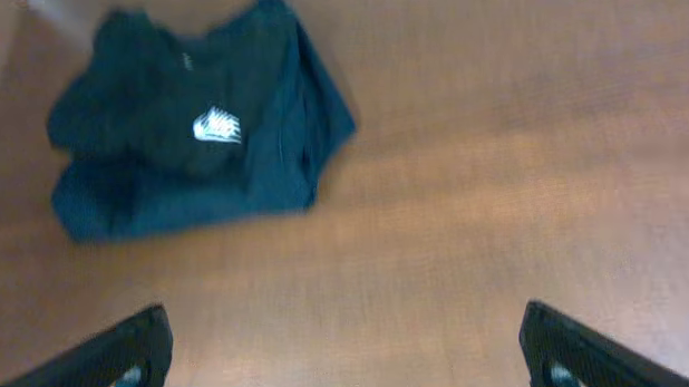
Input: I'd like the distance from the camera to point (99, 214). Roughly is fine. Reply in plain English.
Output: Point (99, 214) has a depth from the camera of 13 in.
Input: I'd like the distance from the camera to point (612, 173). Roughly is fine. Reply in plain English.
Output: Point (612, 173) has a depth from the camera of 11 in.
Input: I'd like the distance from the camera to point (115, 337). Roughly is fine. Reply in plain English.
Output: Point (115, 337) has a depth from the camera of 3 in.
